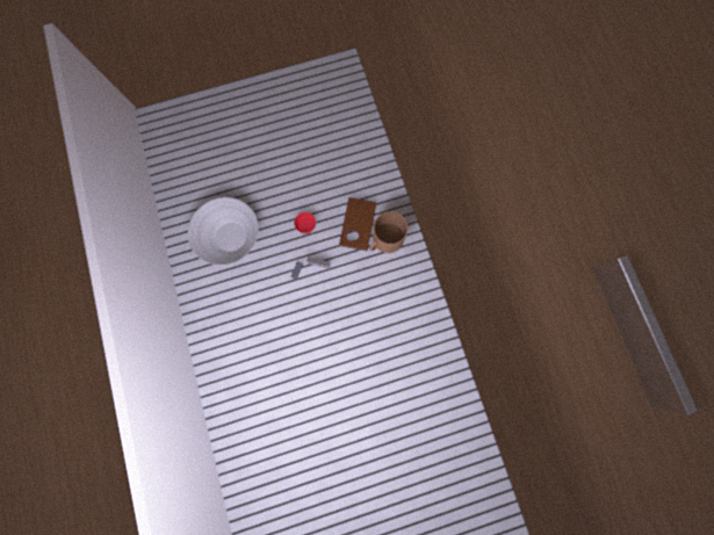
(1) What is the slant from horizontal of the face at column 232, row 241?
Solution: 0°.
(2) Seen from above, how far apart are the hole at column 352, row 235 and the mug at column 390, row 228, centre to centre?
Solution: 108 mm.
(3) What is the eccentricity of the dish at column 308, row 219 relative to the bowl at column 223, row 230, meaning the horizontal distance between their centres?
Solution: 229 mm.
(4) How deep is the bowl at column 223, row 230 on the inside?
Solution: 60 mm.
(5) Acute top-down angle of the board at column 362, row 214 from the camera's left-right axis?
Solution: 79°.
